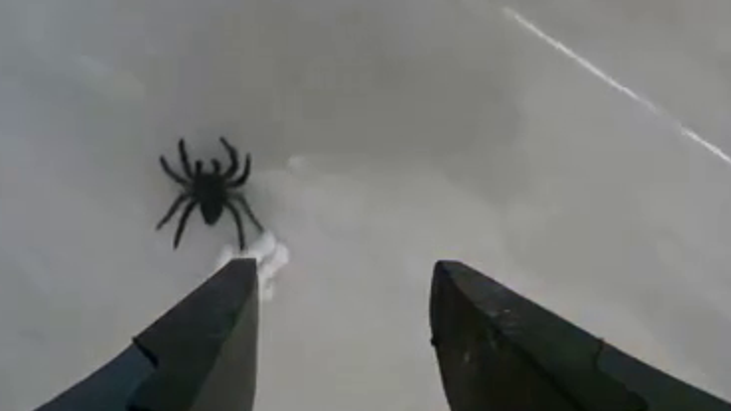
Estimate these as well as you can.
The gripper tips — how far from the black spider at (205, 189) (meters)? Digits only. 0.09
